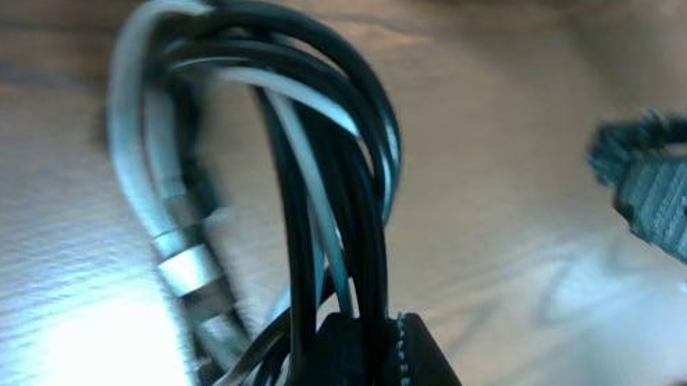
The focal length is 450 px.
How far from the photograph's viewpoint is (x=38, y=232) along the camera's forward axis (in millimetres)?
186

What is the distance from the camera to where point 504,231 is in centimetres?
31.0

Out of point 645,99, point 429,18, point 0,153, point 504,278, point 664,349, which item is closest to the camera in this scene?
point 0,153

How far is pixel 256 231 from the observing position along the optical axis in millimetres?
227

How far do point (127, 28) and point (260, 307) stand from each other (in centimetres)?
14.1

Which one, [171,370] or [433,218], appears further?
[433,218]

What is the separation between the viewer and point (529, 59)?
0.991ft

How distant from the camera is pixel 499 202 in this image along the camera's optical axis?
30.5 centimetres

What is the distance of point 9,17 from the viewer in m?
0.173

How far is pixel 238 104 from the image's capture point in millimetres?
215

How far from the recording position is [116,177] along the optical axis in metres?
0.196

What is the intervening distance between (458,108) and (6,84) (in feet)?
0.731

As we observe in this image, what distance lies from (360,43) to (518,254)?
0.189m

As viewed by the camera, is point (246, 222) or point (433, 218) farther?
point (433, 218)

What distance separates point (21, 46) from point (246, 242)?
11.9 cm

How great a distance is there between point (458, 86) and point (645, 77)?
0.218m

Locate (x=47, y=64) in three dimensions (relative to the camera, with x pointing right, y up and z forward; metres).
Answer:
(-0.114, 0.050, 0.180)

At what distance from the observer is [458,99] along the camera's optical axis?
0.907 ft

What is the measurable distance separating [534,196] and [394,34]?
161 millimetres

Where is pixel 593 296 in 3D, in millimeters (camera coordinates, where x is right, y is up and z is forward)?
(213, -88, 372)

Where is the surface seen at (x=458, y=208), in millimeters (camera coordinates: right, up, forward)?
(74, -10, 287)

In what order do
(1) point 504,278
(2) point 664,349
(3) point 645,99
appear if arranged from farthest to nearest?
(2) point 664,349 → (3) point 645,99 → (1) point 504,278

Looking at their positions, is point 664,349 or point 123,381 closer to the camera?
point 123,381
